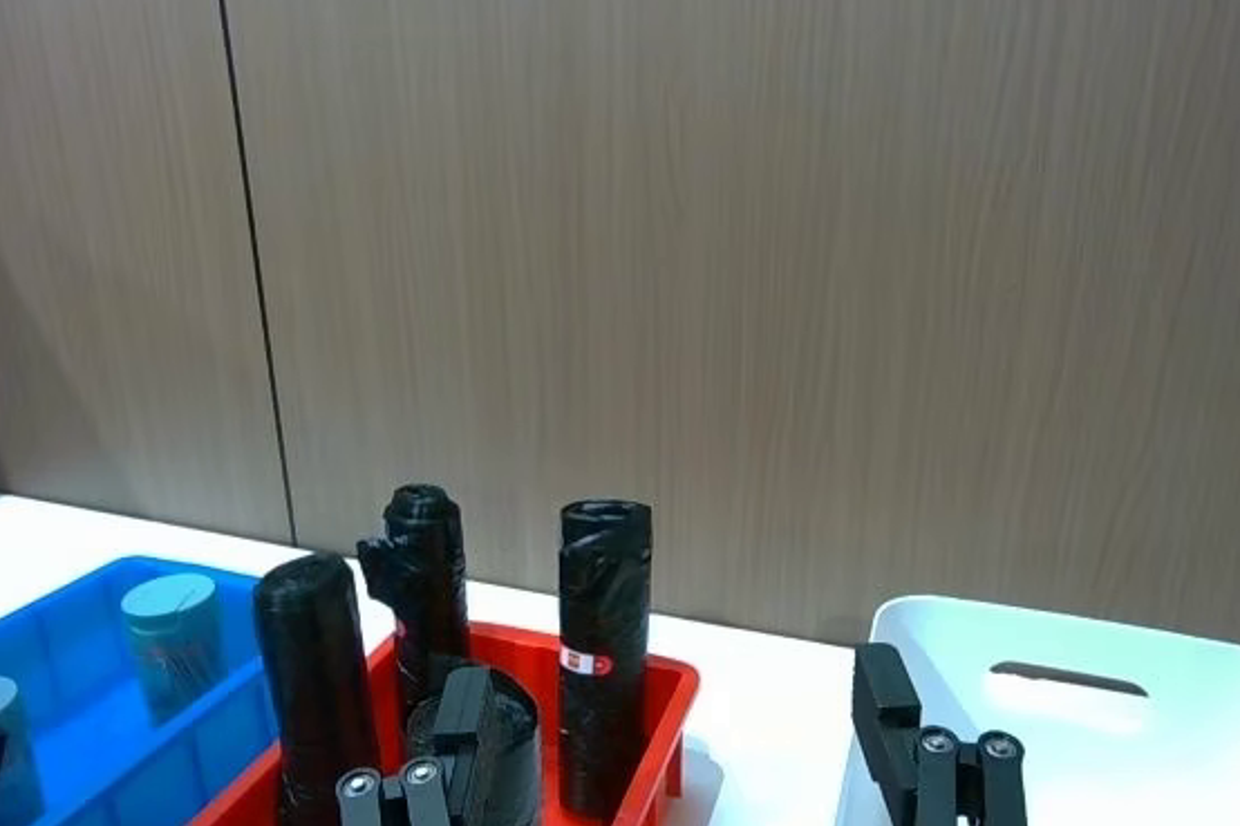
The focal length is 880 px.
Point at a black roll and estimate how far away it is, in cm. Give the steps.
Pixel: (307, 618)
Edges: (280, 737), (373, 727)
Span in pixels = √((373 - 280)² + (737 - 727)²) = 94 px
Actual span ≈ 3.9 cm
Depth = focal length · actual span / span in pixels = 880 · 3.9 / 94 = 36.5 cm
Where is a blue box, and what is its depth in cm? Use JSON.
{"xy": [128, 780], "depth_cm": 39.2}
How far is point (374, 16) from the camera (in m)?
0.590
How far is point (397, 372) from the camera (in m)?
0.668
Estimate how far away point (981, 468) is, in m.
0.556
